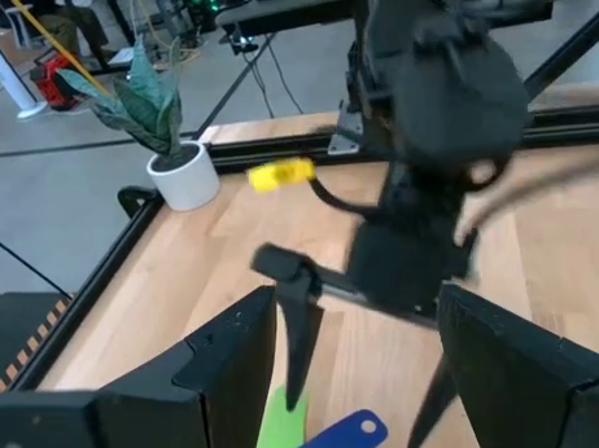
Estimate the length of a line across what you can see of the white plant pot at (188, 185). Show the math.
Real size: about 9.2 cm
Edges: (159, 191), (211, 163)
Apparent size = sqrt((211 - 159)^2 + (191 - 163)^2) = 59 px
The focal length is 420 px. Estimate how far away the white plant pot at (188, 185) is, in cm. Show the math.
Distance from the camera = focal length * real size / apparent size = 420 * 9.2 / 59 = 65.5 cm
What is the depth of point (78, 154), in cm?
326.0
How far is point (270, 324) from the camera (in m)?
0.094
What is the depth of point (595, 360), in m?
0.066
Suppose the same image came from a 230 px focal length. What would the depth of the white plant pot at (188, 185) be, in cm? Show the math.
Distance from the camera = focal length * real size / apparent size = 230 * 9.2 / 59 = 35.9 cm
